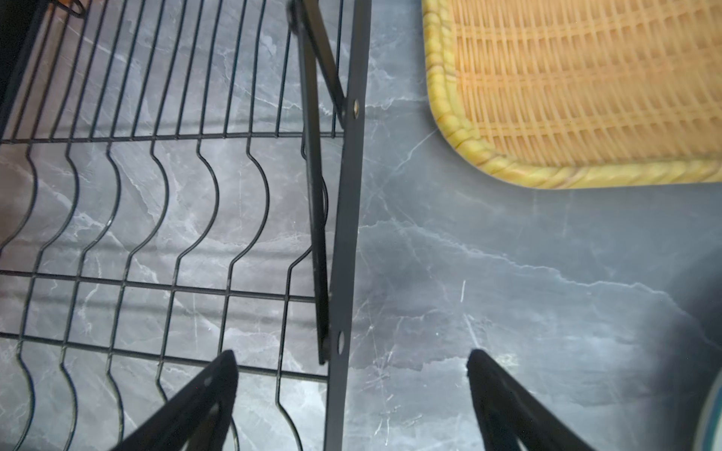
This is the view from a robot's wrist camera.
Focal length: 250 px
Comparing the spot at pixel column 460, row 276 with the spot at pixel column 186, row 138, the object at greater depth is the spot at pixel column 186, row 138.
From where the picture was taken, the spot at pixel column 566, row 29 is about 160 millimeters away.
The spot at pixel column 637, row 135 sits 135 millimeters from the camera.
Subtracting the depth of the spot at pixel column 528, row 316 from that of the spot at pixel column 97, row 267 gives 49 millimeters.
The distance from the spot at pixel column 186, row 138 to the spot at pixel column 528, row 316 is 260 millimeters.
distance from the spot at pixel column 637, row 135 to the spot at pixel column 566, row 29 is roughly 76 millimeters
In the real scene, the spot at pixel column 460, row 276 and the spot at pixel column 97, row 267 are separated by 261 millimeters, point to point.
